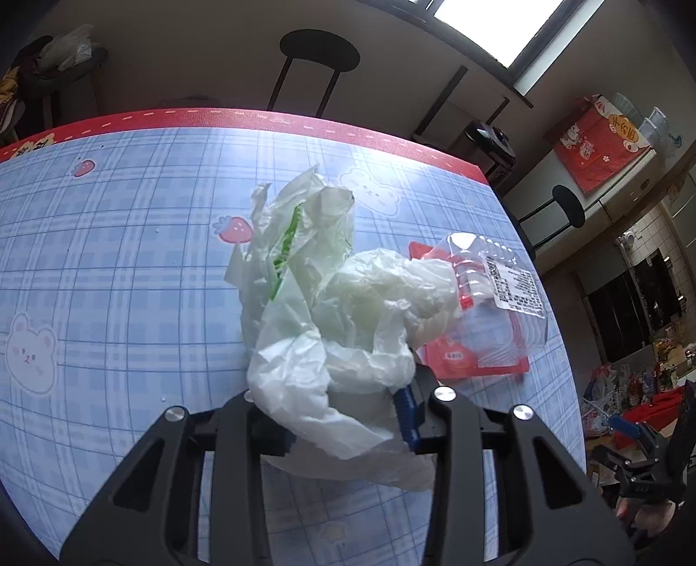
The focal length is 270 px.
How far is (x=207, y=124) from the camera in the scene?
0.716ft

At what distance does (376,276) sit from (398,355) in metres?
0.03

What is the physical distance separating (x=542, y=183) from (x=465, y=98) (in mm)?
719

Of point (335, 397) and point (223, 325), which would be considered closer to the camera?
point (335, 397)

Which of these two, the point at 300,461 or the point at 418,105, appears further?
the point at 418,105

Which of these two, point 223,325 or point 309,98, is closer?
point 223,325

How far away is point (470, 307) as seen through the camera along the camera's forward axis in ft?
0.57

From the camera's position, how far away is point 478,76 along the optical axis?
0.85 metres

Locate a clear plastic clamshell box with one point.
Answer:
(487, 304)

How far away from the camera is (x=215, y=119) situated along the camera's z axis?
22.6cm

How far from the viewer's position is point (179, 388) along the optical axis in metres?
0.12

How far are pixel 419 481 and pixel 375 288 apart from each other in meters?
0.09

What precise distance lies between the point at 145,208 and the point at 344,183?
0.587 feet

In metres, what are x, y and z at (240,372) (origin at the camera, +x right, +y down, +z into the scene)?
(-0.061, 0.052, 0.136)

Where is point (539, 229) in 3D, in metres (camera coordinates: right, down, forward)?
(1.130, -0.296, 1.275)

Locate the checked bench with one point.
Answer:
(109, 269)

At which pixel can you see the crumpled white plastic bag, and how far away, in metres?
(331, 313), 0.086 metres

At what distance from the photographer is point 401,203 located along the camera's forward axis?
0.27 m

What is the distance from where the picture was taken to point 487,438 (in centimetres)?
6.3

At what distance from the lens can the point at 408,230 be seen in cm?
24.7
